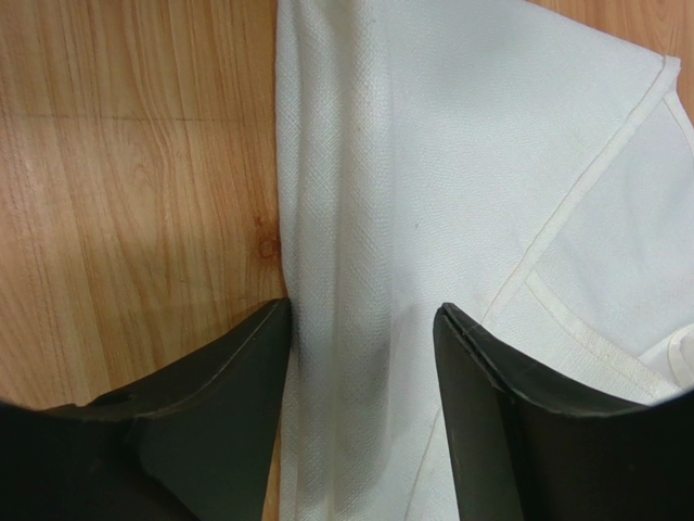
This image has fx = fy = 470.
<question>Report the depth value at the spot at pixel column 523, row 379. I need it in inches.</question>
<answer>3.3 inches</answer>
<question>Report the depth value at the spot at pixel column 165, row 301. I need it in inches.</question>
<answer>5.4 inches</answer>
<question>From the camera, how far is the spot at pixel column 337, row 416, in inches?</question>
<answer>5.8 inches</answer>
